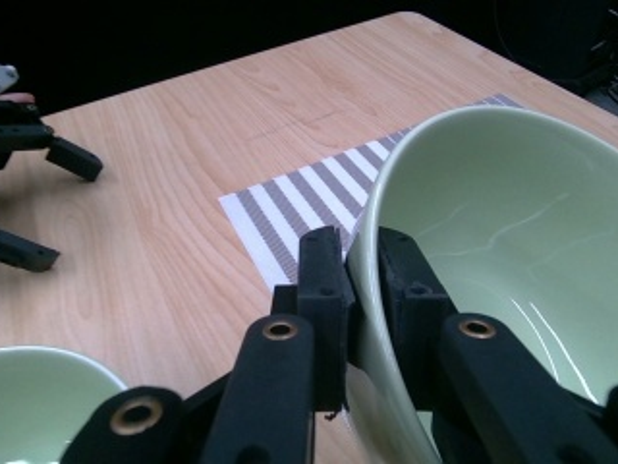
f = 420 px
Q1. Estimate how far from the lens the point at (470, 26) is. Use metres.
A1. The camera sees the point at (470, 26) at a depth of 1.41 meters.

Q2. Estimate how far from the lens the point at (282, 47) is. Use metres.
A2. The camera sees the point at (282, 47) at a depth of 0.51 meters.

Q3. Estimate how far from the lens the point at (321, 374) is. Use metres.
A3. The camera sees the point at (321, 374) at a depth of 0.07 meters.

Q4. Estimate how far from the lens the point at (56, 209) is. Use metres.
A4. The camera sees the point at (56, 209) at a depth of 0.34 meters.

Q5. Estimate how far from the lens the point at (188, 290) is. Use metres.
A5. The camera sees the point at (188, 290) at a depth of 0.28 meters.

